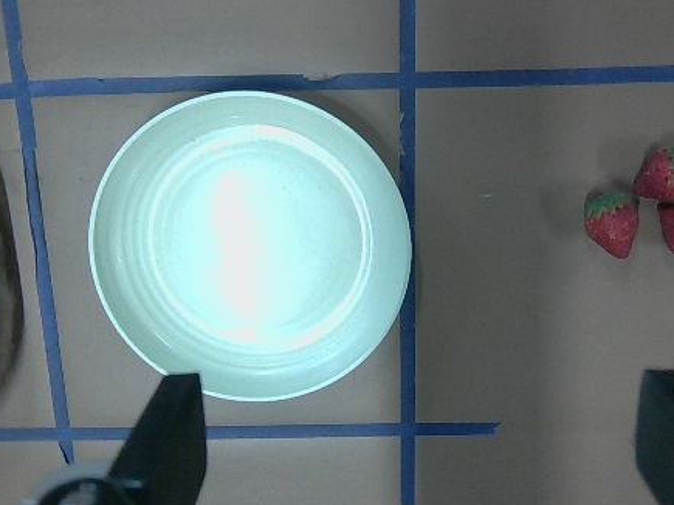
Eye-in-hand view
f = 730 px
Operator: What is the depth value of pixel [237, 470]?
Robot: approximately 523 mm
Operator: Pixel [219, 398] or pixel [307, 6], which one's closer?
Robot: pixel [307, 6]
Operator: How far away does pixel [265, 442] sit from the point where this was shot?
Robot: approximately 515 mm
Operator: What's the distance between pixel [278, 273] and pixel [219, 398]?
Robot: approximately 103 mm
